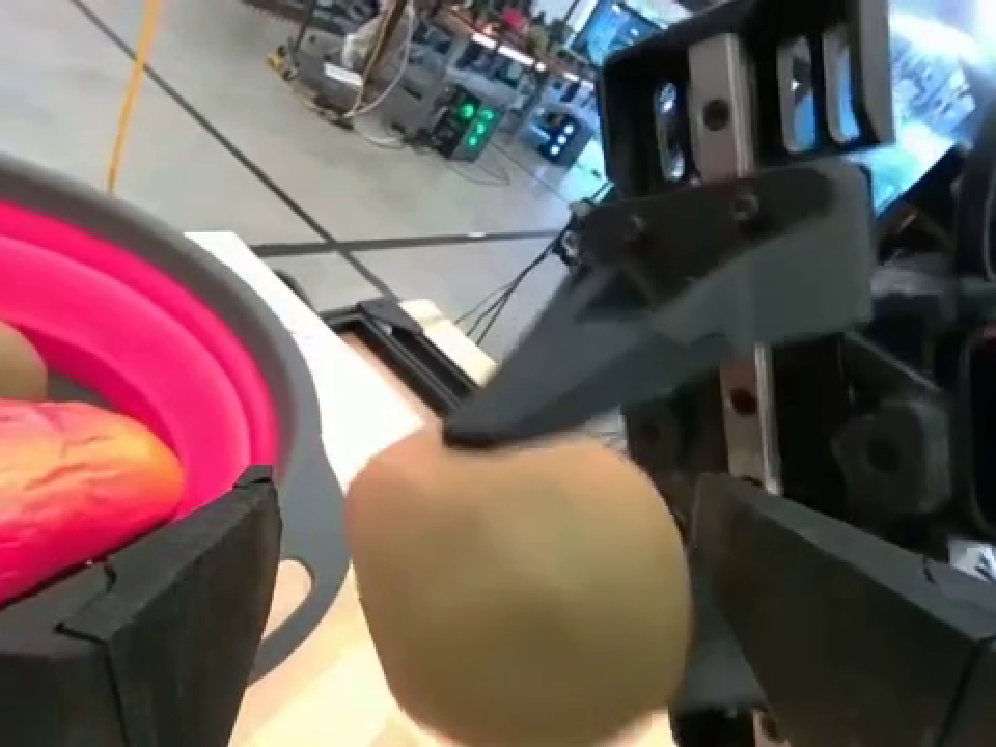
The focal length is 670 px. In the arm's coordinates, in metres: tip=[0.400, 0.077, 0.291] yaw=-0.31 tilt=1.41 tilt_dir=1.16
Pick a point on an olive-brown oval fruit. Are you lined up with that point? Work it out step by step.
Olive-brown oval fruit: pixel (513, 592)
Spot straight below the gripper: (486, 497)
Error right in the picture ≈ -0.003 m
Error up in the picture ≈ -0.027 m
Picture right, in the arm's axes = (cos(yaw), sin(yaw)) = (cos(-0.31), sin(-0.31)) = (0.952, -0.305)
Picture up, in the arm's axes = (-sin(yaw), cos(yaw)) = (0.305, 0.952)
Move = error right * picture right + error up * picture up = -0.003 * (0.952, -0.305) + (-0.027) * (0.305, 0.952) = (-0.011, -0.025) m
Target = tip + move = (0.400, 0.077) + (-0.011, -0.025) = (0.389, 0.052) m
Length of the move = sqrt((-0.011)^2 + (-0.025)^2) = 0.027 m
Lined up (within 0.02 m)? 0.027 >= 0.02, so no
